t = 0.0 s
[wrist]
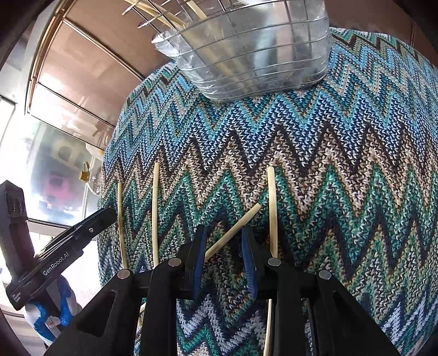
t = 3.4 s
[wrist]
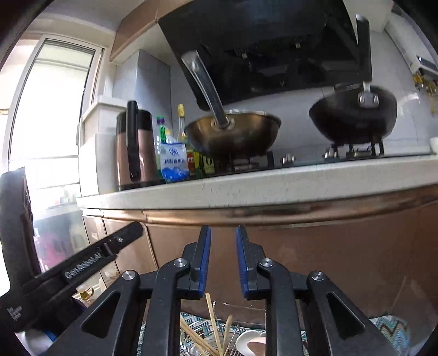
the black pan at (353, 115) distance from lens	29.8cm.
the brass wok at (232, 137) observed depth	45.4cm.
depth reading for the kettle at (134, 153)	41.7cm.
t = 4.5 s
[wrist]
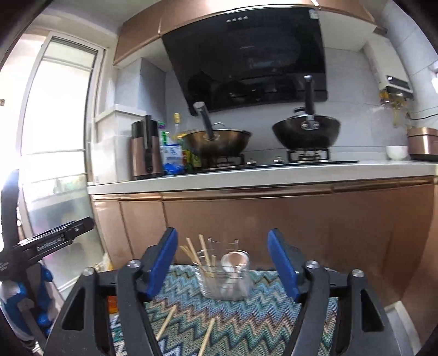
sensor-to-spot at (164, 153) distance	77.1cm.
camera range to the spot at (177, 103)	110.6cm.
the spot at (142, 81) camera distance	85.3cm.
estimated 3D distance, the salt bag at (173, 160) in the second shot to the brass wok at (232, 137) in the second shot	25.8cm.
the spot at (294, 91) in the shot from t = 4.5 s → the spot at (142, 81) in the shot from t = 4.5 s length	95.0cm.
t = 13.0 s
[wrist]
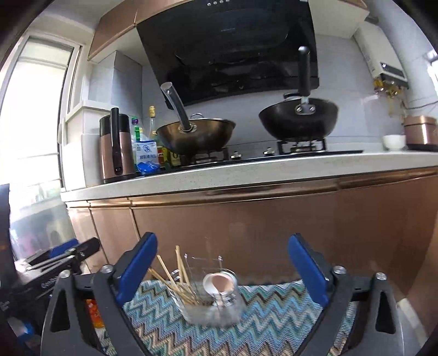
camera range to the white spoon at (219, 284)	28.7cm.
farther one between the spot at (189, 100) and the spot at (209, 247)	The spot at (189, 100).
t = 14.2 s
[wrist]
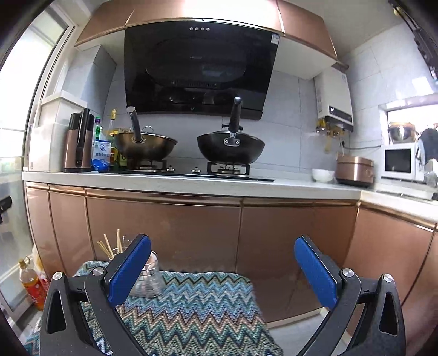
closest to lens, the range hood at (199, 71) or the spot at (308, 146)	The range hood at (199, 71).
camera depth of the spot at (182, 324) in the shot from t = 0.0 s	12.1cm.
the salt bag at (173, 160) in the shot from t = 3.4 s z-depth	59.9cm.
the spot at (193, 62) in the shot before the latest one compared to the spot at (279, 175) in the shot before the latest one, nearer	The spot at (279, 175) in the shot before the latest one.
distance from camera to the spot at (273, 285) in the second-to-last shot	39.3cm.
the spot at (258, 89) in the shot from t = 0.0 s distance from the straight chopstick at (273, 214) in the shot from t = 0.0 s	11.1cm.
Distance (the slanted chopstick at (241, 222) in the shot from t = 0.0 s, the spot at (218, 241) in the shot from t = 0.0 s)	2.4cm.
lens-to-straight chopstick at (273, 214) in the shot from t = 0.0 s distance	11.2cm.
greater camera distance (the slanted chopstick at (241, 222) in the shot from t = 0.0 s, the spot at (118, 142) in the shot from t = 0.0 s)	The spot at (118, 142) in the shot from t = 0.0 s.
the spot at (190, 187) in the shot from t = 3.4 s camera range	28.1cm.
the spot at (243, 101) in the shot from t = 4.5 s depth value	92.5cm.
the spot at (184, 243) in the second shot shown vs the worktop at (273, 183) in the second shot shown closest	The worktop at (273, 183) in the second shot shown.
